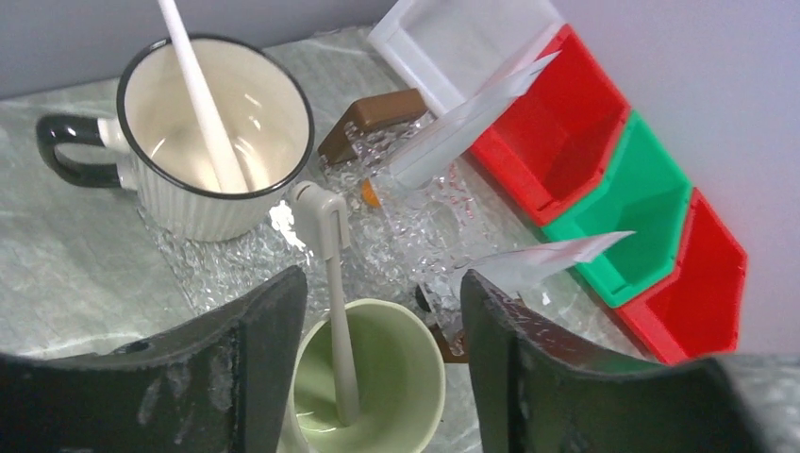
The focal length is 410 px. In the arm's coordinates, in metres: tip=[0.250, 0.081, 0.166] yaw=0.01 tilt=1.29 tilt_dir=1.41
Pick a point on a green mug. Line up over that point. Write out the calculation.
Green mug: at (395, 351)
Where the gripper would land: (337, 295)
Error right in the picture: about 0.060 m
Error up in the picture: about -0.019 m
Picture right, in the arm's axes = (cos(yaw), sin(yaw)) = (cos(0.01), sin(0.01)) = (1.000, 0.010)
Picture up, in the arm's axes = (-sin(yaw), cos(yaw)) = (-0.010, 1.000)
Move = error right * picture right + error up * picture up = 0.060 * (1.000, 0.010) + (-0.019) * (-0.010, 1.000) = (0.060, -0.018) m
Goal = tip + move = (0.250, 0.081) + (0.060, -0.018) = (0.310, 0.063) m
Distance to move = sqrt(0.060^2 + (-0.018)^2) = 0.063 m
Already lined up (within 0.02 m)? 0.063 >= 0.02, so no
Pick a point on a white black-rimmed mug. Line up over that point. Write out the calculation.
White black-rimmed mug: at (284, 125)
Where the gripper would land: (337, 295)
Error right in the picture: about -0.026 m
Error up in the picture: about 0.100 m
Picture right, in the arm's axes = (cos(yaw), sin(yaw)) = (cos(0.01), sin(0.01)) = (1.000, 0.010)
Picture up, in the arm's axes = (-sin(yaw), cos(yaw)) = (-0.010, 1.000)
Move = error right * picture right + error up * picture up = -0.026 * (1.000, 0.010) + 0.100 * (-0.010, 1.000) = (-0.027, 0.100) m
Goal = tip + move = (0.250, 0.081) + (-0.027, 0.100) = (0.223, 0.181) m
Distance to move = sqrt((-0.027)^2 + 0.100^2) = 0.104 m
Already lined up (within 0.02 m)? 0.104 >= 0.02, so no
